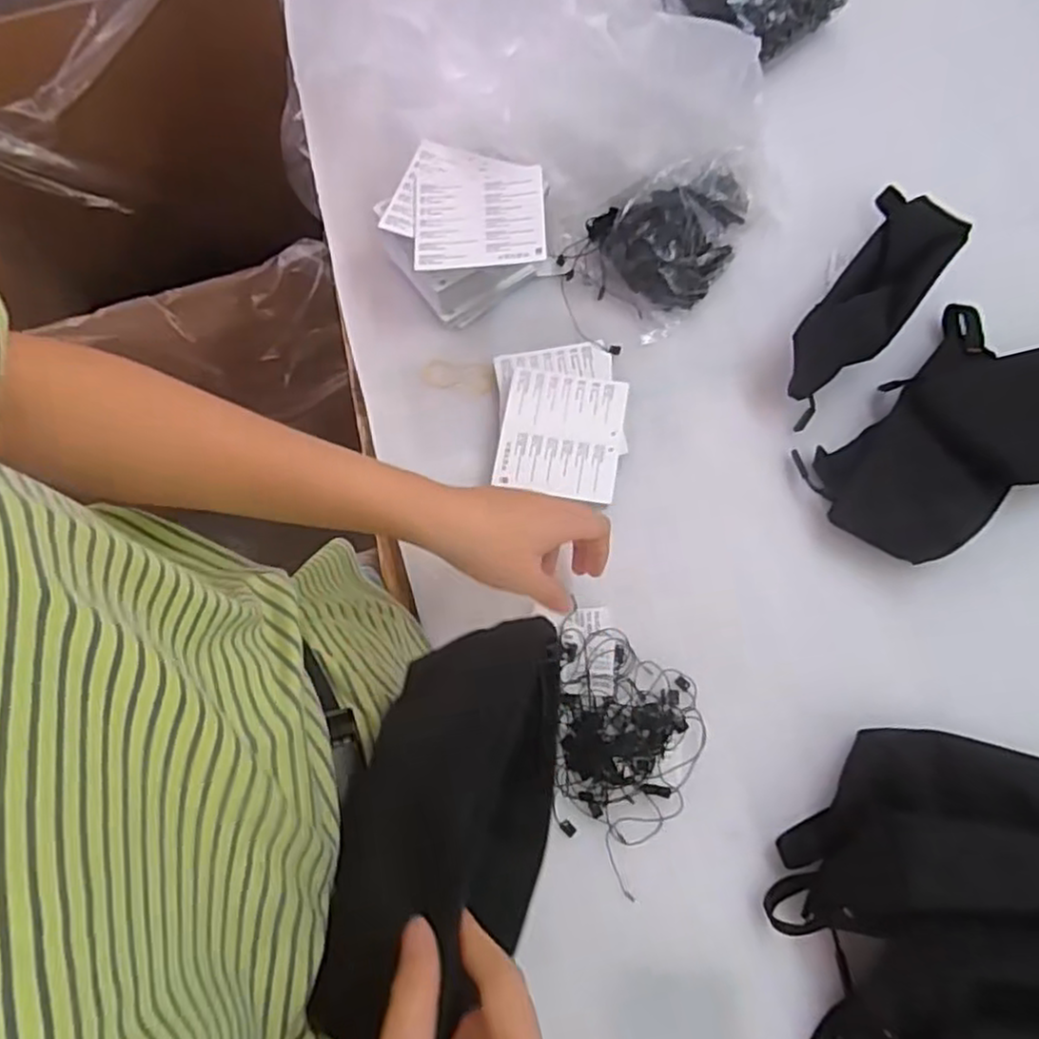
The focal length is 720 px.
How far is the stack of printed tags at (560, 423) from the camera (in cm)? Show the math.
Edge pixels: (584, 342), (584, 502)
True size ≈ 12.3 cm
Apparent size = 502 - 342 = 160 px
Depth = focal length * true size / apparent size = 720 * 12.3 / 160 = 55.4 cm
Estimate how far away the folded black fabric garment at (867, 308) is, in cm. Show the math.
Edge pixels: (954, 215), (795, 429)
True size ≈ 20.8 cm
Apparent size = sqrt((954 - 795)^2 + (429 - 215)^2) = 267 px
Depth = focal length * true size / apparent size = 720 * 20.8 / 267 = 56.1 cm
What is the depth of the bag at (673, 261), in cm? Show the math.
Edge pixels: (583, 283), (736, 164)
True size ≈ 15.6 cm
Apparent size = sqrt((736 - 583)^2 + (283 - 164)^2) = 194 px
Depth = focal length * true size / apparent size = 720 * 15.6 / 194 = 57.9 cm
